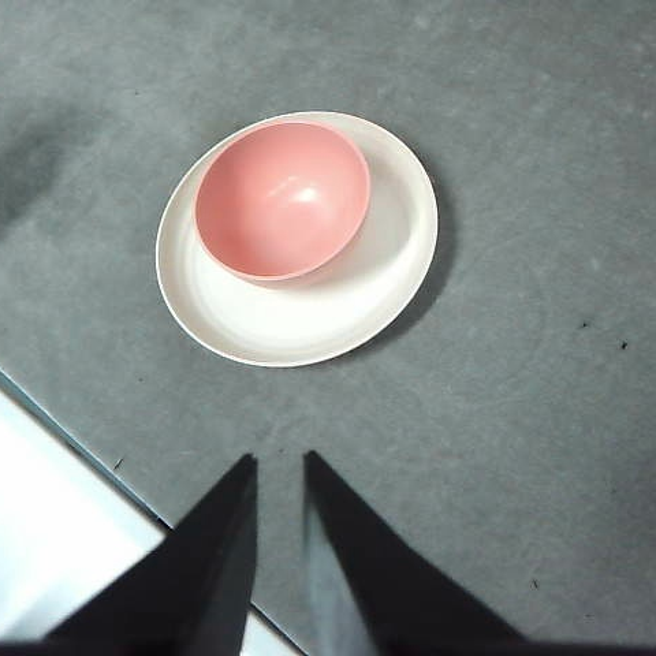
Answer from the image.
Prompt: how far away is the white plate near (308, 320) from the camera in this shot
In centimetres, please.
Response: The depth is 42.3 centimetres.

Prompt: Is the width of the bowl above 20 centimetres? Yes or no?
Response: No

Prompt: Can you estimate how far the white plate near (308, 320) is from the bowl near (283, 197)? In centimetres, please.
Response: That's roughly 9.9 centimetres.

